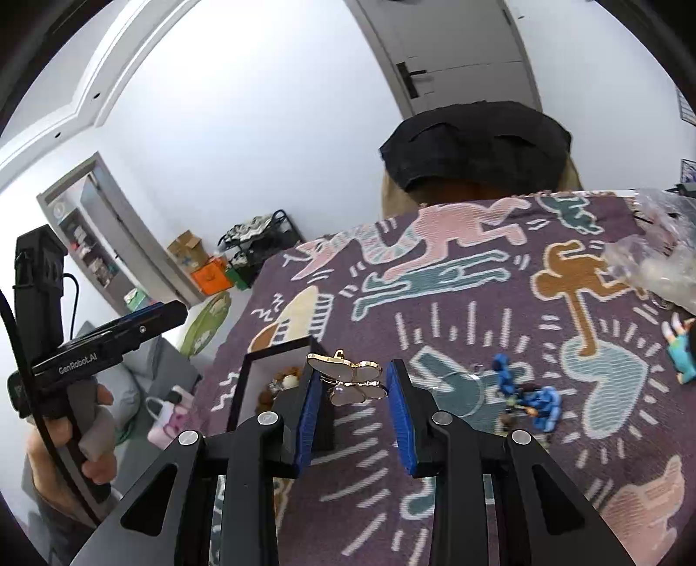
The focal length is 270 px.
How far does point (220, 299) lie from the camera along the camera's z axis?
238.1cm

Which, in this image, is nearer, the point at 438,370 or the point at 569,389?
the point at 569,389

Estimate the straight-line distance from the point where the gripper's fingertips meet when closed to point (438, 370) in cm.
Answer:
16.6

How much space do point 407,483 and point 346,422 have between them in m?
0.094

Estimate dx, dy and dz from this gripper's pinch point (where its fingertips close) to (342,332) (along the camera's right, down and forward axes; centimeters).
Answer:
(-1.4, 0.8, 23.3)

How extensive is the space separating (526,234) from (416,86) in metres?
1.344

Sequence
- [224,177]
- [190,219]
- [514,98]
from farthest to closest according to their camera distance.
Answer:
[190,219] → [224,177] → [514,98]

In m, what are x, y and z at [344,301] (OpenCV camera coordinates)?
(-0.012, 0.002, 0.407)

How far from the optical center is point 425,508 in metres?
0.169

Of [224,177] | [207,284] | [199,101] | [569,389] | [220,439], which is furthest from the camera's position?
[207,284]

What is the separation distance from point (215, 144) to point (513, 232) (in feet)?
6.555

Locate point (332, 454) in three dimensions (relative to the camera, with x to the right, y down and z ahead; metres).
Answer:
(-0.021, 0.158, 0.241)

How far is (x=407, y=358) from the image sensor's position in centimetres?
29.2

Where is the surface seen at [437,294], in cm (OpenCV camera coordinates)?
(11.2, -0.6, 33.8)

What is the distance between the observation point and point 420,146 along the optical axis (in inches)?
21.32

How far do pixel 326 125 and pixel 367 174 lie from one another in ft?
1.387

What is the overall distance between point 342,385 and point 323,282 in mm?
359

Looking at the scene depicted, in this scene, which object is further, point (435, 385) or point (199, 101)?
point (199, 101)

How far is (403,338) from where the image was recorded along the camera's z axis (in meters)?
0.315

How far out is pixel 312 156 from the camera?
1.556 m

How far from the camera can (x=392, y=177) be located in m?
0.594

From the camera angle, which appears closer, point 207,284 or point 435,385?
point 435,385

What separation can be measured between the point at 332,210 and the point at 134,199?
2112 millimetres

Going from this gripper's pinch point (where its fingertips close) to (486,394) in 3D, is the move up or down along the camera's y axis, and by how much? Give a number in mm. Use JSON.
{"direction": "down", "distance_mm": 53}

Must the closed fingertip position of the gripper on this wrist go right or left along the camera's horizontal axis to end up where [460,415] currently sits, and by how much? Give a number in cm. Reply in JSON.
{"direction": "right", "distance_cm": 9.9}

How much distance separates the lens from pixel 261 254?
6.384 ft

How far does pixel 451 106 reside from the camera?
0.530 metres
